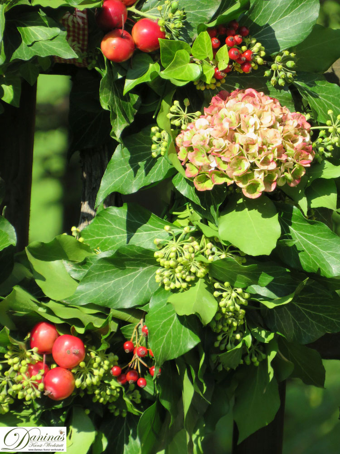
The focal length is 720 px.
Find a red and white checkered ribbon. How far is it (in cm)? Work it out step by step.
Pixel: (76, 36)
Edge pixels: (75, 65), (77, 8)
Apparent size = √((77 - 75)² + (65 - 8)²) = 57 px
Real size ≈ 5.0 cm
Distance from the camera = focal length · real size / apparent size = 720 · 5.0 / 57 = 63.2 cm
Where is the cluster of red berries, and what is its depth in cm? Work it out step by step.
Pixel: (135, 359)
Edge pixels: (131, 383), (142, 320)
Apparent size = √((142 - 131)² + (383 - 320)²) = 64 px
Real size ≈ 5.7 cm
Distance from the camera = focal length · real size / apparent size = 720 · 5.7 / 64 = 64.1 cm
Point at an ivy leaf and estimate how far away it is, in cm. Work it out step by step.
Pixel: (125, 228)
Edge pixels: (81, 231), (177, 227)
Apparent size = √((177 - 81)² + (231 - 227)²) = 96 px
Real size ≈ 8.8 cm
Distance from the camera = focal length · real size / apparent size = 720 · 8.8 / 96 = 66.0 cm
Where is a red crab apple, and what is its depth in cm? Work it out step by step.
Pixel: (147, 35)
Edge pixels: (143, 19), (151, 51)
Apparent size = √((151 - 143)² + (51 - 19)²) = 33 px
Real size ≈ 2.9 cm
Distance from the camera = focal length · real size / apparent size = 720 · 2.9 / 33 = 63.3 cm
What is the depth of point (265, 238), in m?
0.59
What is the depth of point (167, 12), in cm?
61.8
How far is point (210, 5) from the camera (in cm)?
62.7
